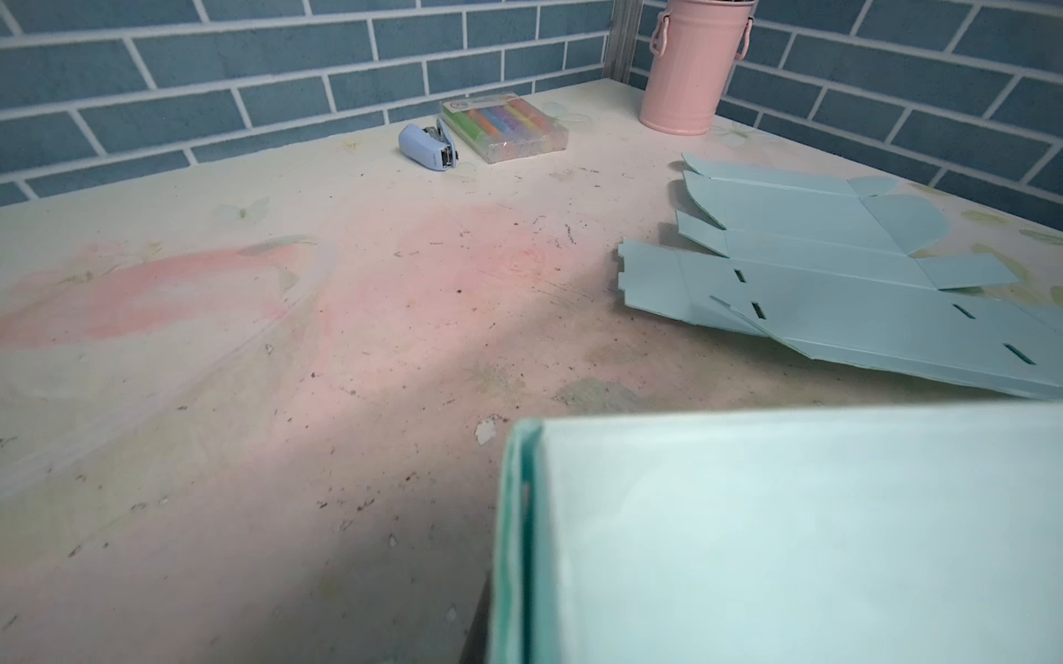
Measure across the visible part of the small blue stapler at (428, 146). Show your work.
Real size ≈ 5.2 cm
Edge pixels: (404, 154), (452, 139)
Apparent size = √((452 − 404)² + (154 − 139)²) = 50 px
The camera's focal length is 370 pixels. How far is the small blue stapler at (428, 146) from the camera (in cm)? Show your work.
Distance = focal length × real size / apparent size = 370 × 5.2 / 50 = 38.5 cm
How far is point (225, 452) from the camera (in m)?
0.18
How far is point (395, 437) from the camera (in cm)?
18.5
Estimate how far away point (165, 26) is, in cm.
33.3
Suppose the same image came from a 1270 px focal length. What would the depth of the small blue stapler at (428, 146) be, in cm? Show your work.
Distance = focal length × real size / apparent size = 1270 × 5.2 / 50 = 132.1 cm
